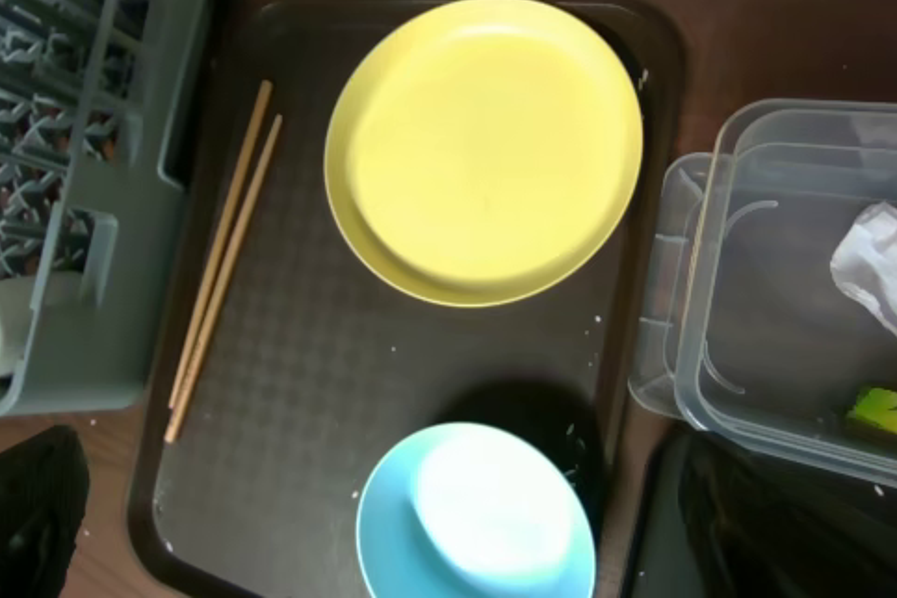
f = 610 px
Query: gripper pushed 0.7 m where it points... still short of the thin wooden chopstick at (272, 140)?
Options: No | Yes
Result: No
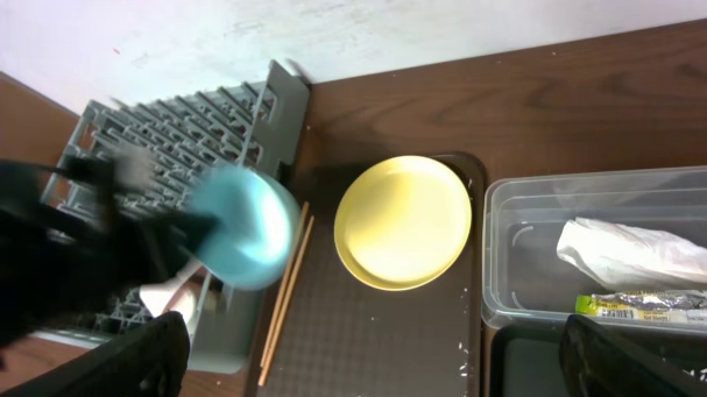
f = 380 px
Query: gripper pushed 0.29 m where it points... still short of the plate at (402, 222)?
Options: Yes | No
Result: Yes
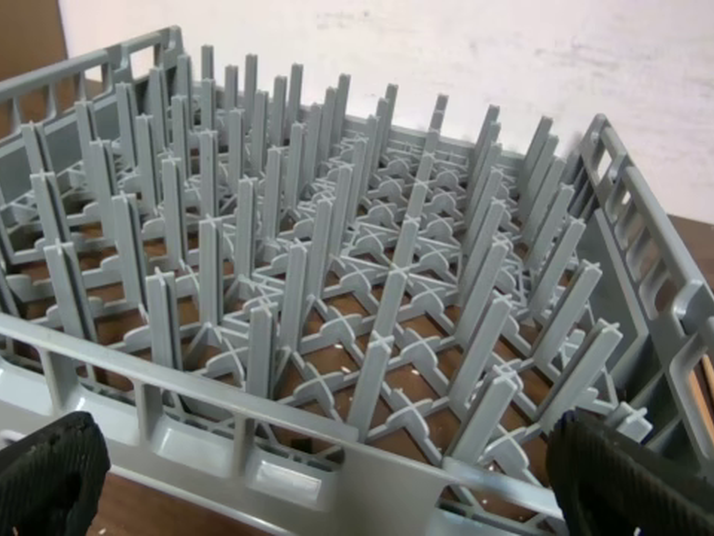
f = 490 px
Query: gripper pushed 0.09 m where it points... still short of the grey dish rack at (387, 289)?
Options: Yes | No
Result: Yes
